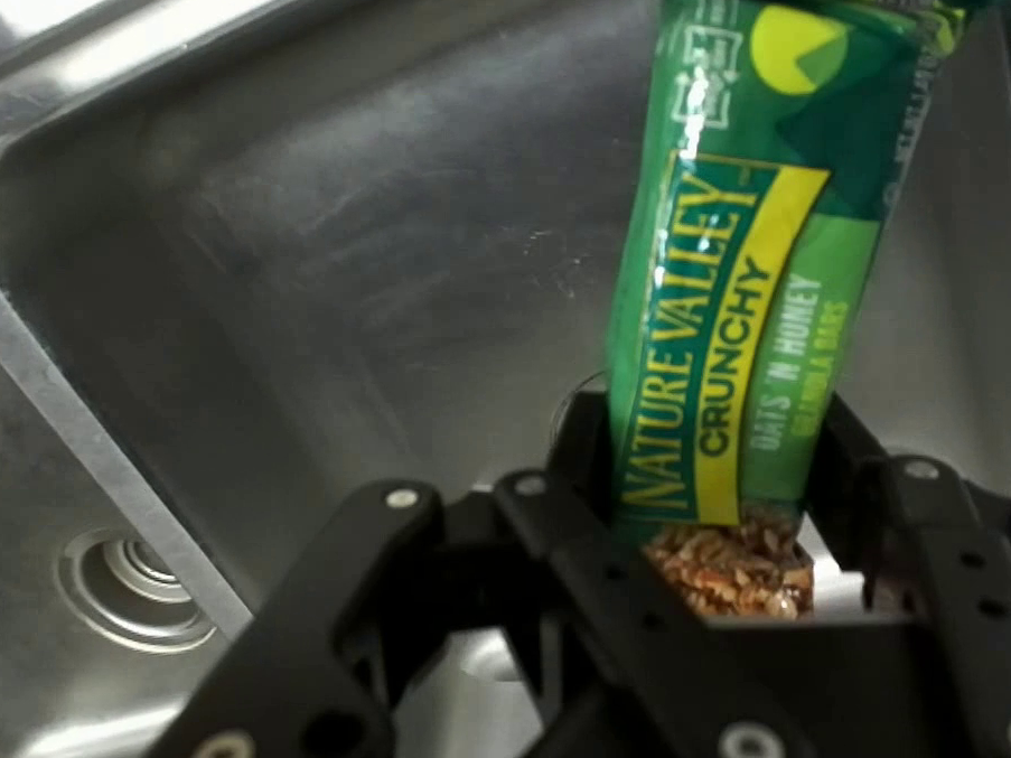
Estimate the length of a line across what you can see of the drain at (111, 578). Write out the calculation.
Real span ≈ 11.6 cm
Opposite edges: (73, 540), (182, 649)
Span in pixels = √((182 − 73)² + (649 − 540)²) = 154 px
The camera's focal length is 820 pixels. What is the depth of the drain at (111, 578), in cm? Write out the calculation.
Distance from the camera = focal length × real span / span in pixels = 820 × 11.6 / 154 = 61.8 cm
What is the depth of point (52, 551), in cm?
56.1
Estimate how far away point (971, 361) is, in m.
0.408
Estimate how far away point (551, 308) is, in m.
0.436
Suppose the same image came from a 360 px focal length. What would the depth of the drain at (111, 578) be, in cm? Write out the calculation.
Distance from the camera = focal length × real span / span in pixels = 360 × 11.6 / 154 = 27.1 cm
